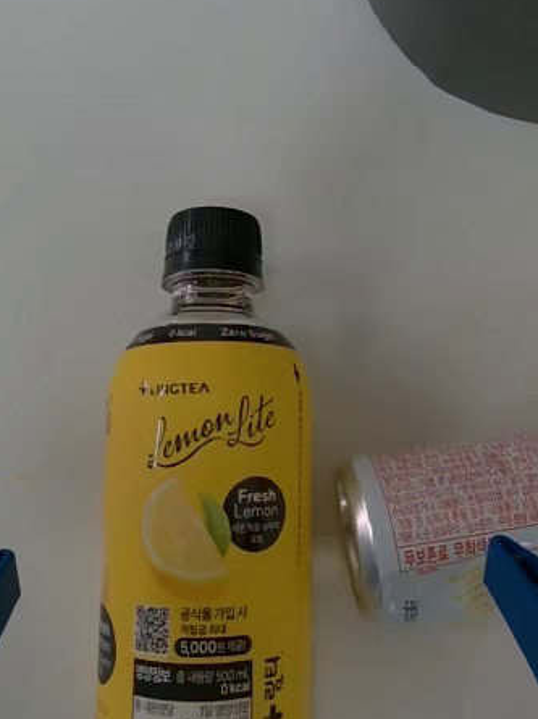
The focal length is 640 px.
How much extra distance from the camera does the surface at (222, 185) have compared with the surface at (272, 592)?
roughly 0.074 m
What distance separates the black screw cap @ (210, 239) from the camera?
roughly 0.190 m
Estimate depth: the can @ (508, 519).
roughly 0.173 m
What is the direct line distance between the black screw cap @ (210, 239) and the can @ (508, 519)?
roughly 0.116 m
Which is the closer of the two, the surface at (154, 435) or the surface at (71, 126)?
the surface at (154, 435)
quick q: the surface at (121, 398) under 0.09 m from the cam?
no
